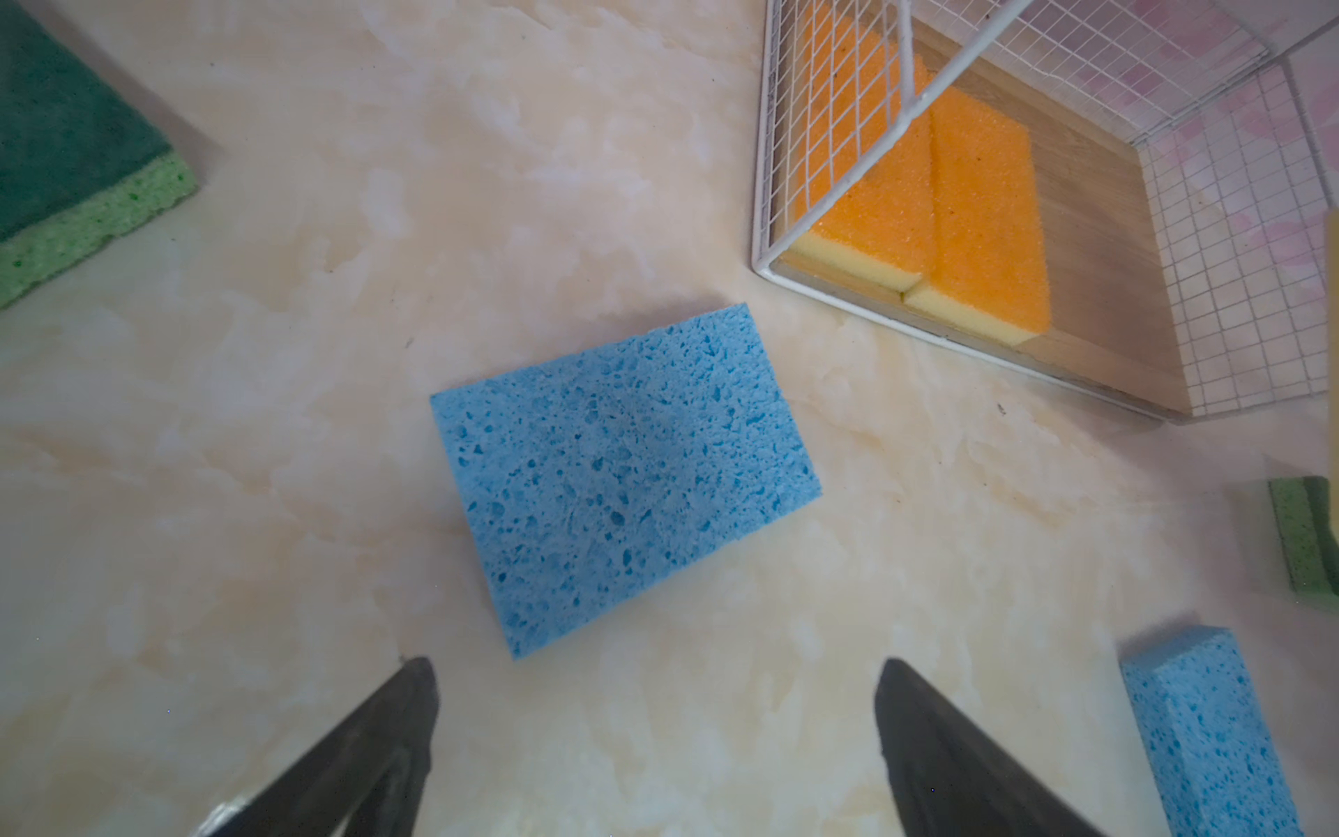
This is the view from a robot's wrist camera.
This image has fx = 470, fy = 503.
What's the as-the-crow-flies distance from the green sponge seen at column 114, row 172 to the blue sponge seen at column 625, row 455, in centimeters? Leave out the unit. 15.5
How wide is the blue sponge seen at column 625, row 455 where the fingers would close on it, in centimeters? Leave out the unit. 7.3
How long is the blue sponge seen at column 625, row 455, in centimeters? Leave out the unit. 11.7
